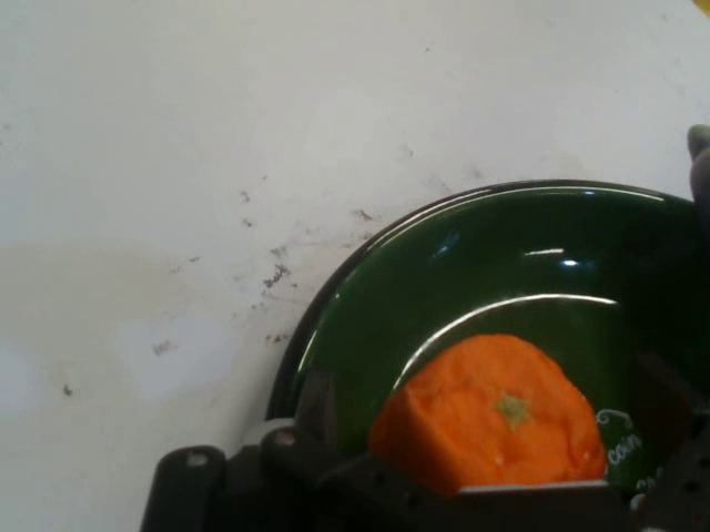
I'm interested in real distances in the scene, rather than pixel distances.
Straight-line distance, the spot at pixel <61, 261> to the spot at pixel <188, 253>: 4.2cm.
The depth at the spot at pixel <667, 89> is 38.1cm.
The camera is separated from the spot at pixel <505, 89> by 35.0cm.
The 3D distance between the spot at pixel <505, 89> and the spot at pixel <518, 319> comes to 14.8cm.
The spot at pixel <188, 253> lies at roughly 24.6cm from the camera.
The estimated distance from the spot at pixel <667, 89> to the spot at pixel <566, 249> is 17.7cm.
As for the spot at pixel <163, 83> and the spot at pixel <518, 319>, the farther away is the spot at pixel <163, 83>.
